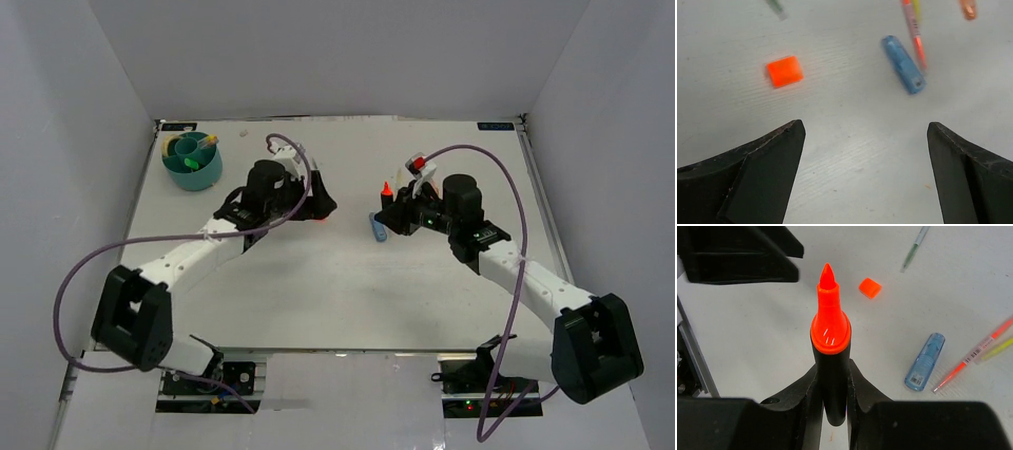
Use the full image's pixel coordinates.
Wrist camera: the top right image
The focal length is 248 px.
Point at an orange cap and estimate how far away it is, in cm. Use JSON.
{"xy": [784, 70], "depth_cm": 26.1}
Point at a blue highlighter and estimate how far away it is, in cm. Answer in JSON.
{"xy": [902, 65], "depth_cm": 32.7}
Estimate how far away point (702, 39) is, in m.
0.238
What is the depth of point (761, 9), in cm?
26.5
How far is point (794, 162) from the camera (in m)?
0.136
